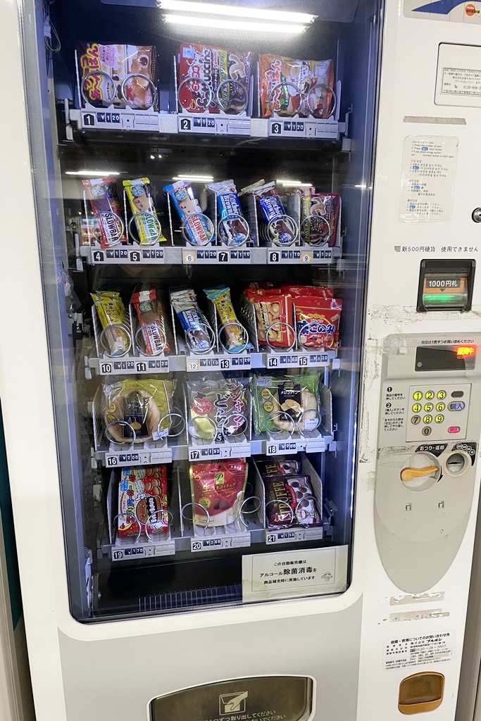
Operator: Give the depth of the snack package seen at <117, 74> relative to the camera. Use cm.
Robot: It's 110.4 centimeters away.
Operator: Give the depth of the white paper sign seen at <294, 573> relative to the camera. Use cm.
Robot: It's 119.2 centimeters away.
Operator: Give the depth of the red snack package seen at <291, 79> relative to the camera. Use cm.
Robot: It's 116.7 centimeters away.
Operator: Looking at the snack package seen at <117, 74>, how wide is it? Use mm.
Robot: About 141 millimeters across.
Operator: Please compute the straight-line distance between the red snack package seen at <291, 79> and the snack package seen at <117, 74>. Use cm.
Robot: Estimated: 31.9 centimeters.
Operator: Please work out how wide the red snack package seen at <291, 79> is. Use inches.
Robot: Maybe 5.5 inches.
